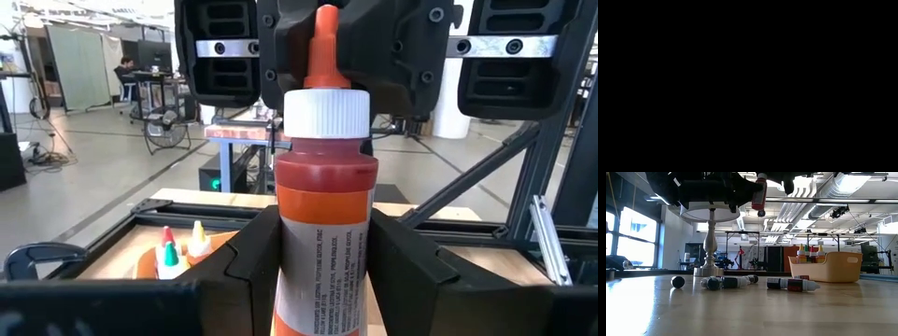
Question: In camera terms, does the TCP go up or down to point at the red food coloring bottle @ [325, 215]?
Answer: Up

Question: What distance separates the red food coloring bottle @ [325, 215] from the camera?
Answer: ~8.8 cm

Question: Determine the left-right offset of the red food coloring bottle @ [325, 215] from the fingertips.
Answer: 0.3 cm to the left

